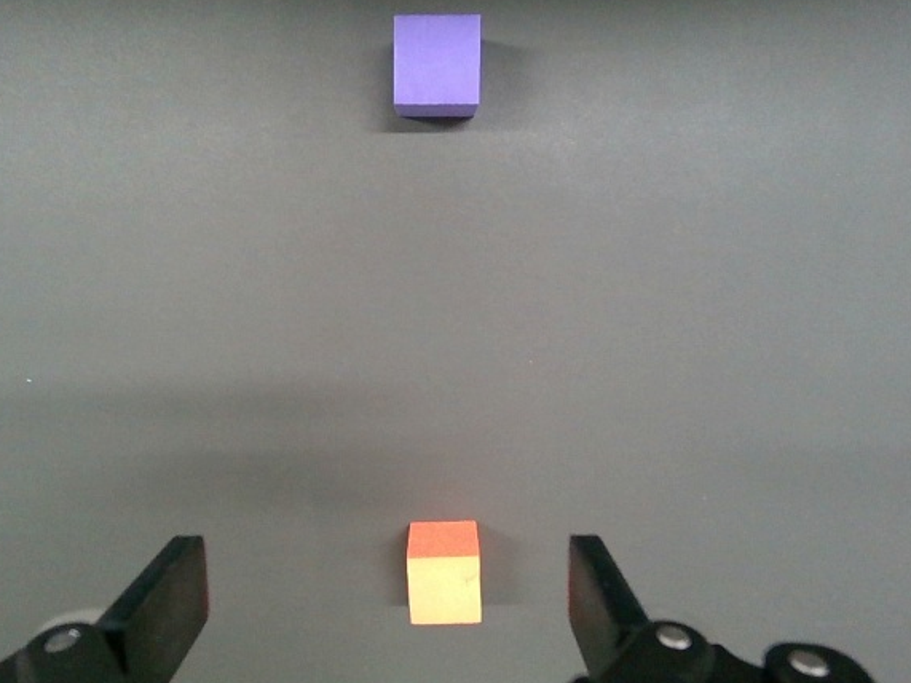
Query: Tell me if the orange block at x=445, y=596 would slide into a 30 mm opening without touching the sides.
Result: no
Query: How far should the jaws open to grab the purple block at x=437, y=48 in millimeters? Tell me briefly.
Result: The width across the purple block at x=437, y=48 works out to 59 mm.
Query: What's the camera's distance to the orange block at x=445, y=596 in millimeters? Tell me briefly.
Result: The z-distance from the camera to the orange block at x=445, y=596 is 512 mm.
